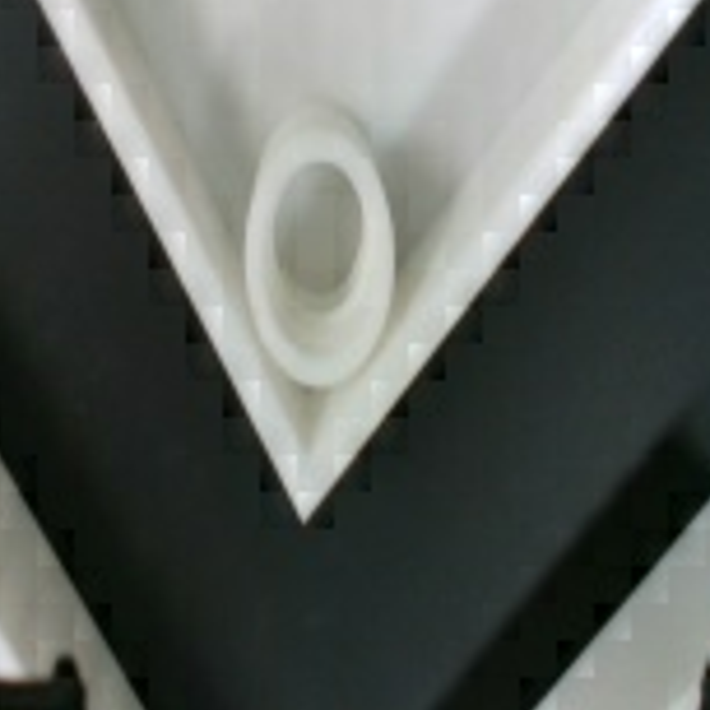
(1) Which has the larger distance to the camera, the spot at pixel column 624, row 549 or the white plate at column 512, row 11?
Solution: spot at pixel column 624, row 549
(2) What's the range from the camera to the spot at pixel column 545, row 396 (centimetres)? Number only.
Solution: 19.5
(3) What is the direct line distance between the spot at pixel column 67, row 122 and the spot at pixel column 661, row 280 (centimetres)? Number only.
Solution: 15.0
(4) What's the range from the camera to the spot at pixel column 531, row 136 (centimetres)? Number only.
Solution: 16.1
